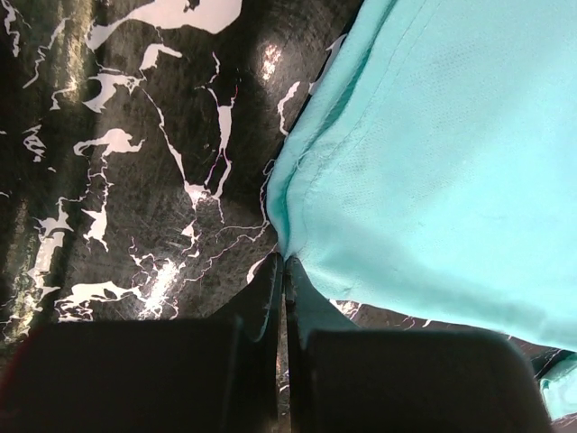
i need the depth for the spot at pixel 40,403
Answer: 0.030 m.
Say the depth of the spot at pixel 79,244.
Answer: 0.148 m.
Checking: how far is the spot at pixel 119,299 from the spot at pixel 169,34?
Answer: 0.123 m.
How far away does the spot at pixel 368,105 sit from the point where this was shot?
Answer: 0.139 m.
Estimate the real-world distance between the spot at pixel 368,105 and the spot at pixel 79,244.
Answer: 0.133 m.
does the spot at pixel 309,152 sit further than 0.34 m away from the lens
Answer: Nope.
